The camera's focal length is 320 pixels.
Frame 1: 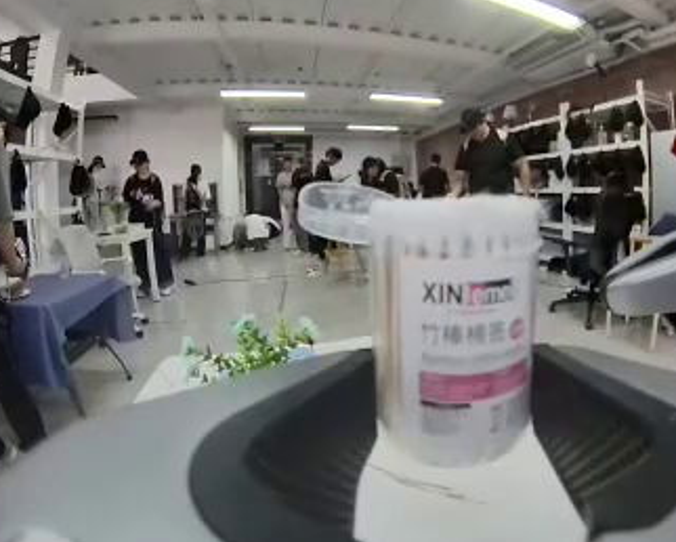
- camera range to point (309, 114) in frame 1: 523 cm
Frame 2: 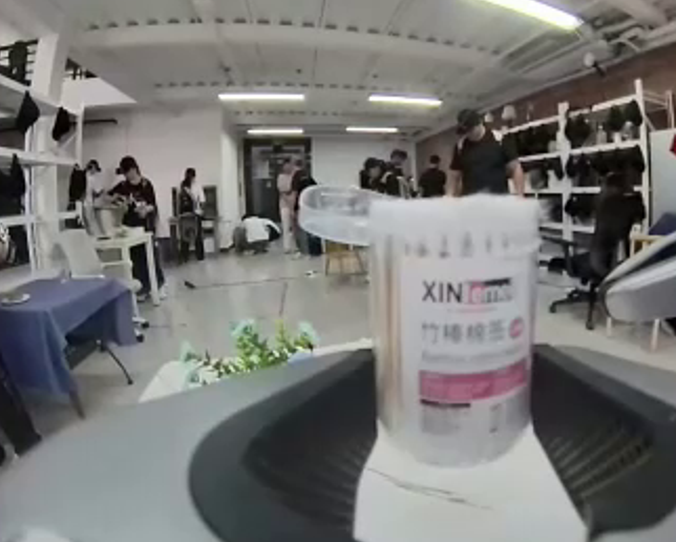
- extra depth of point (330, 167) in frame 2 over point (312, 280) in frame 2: 142 cm
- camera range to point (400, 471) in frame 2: 38 cm
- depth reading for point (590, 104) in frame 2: 257 cm
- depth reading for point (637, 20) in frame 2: 143 cm
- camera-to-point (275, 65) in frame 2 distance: 401 cm
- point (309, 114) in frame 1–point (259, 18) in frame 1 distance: 250 cm
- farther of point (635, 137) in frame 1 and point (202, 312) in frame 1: point (202, 312) in frame 1
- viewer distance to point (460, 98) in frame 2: 443 cm
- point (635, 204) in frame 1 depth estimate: 157 cm
